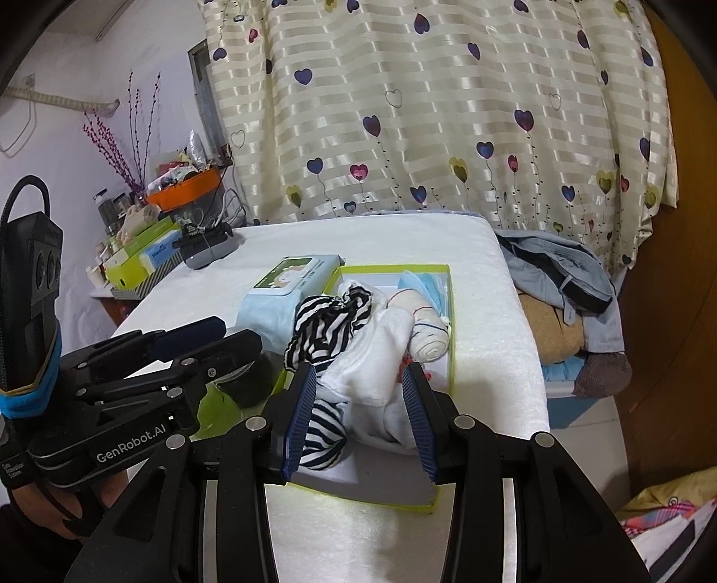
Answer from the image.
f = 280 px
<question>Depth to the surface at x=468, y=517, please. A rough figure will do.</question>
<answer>That's 4cm.</answer>
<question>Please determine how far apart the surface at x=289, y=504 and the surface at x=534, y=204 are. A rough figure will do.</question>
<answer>The distance is about 89cm.</answer>
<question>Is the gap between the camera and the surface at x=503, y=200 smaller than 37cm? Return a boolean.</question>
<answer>false</answer>
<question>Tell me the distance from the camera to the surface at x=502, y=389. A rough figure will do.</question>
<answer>Somewhere near 22cm.</answer>
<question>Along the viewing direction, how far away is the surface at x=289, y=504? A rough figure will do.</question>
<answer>The camera is 17cm from the surface at x=289, y=504.</answer>
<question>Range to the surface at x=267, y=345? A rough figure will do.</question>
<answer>Maybe 29cm.</answer>
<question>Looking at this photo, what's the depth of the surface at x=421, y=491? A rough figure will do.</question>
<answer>The depth is 17cm.</answer>
